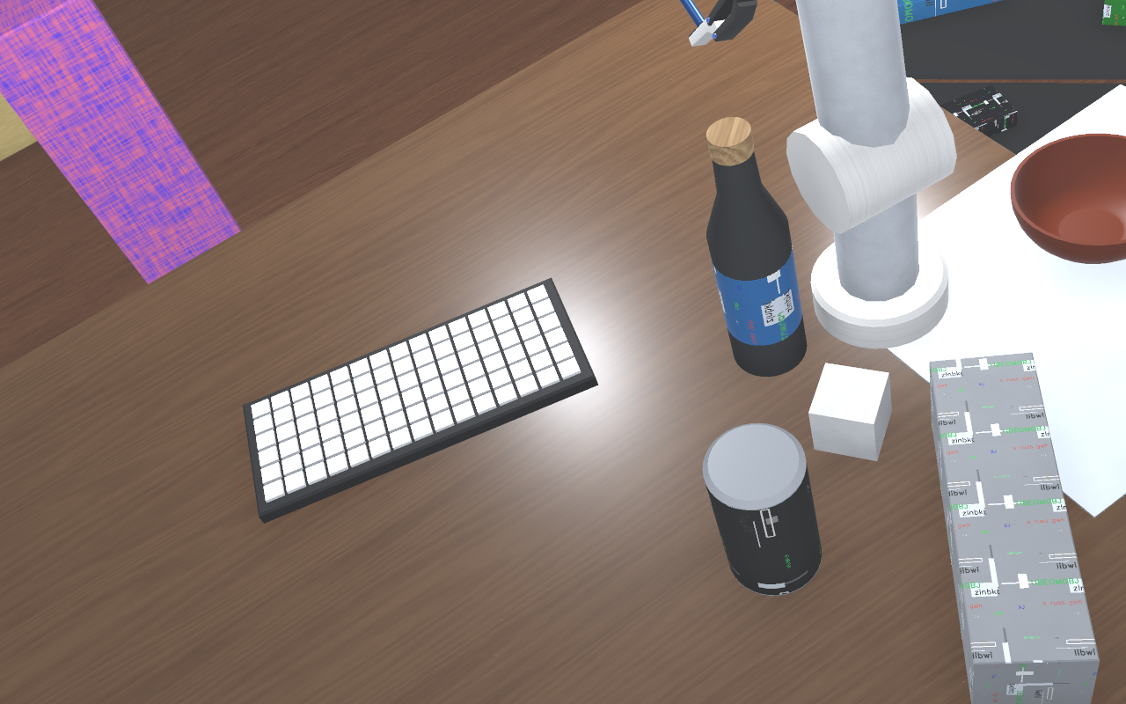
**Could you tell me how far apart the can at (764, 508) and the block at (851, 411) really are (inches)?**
6 inches

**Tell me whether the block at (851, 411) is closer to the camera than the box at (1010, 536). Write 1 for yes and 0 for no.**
0

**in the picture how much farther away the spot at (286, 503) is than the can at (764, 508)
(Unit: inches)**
9 inches

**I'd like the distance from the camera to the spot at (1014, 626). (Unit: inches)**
27 inches

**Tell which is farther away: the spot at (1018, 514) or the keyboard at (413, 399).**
the keyboard at (413, 399)

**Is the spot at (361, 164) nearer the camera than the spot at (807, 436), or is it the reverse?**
the spot at (807, 436)

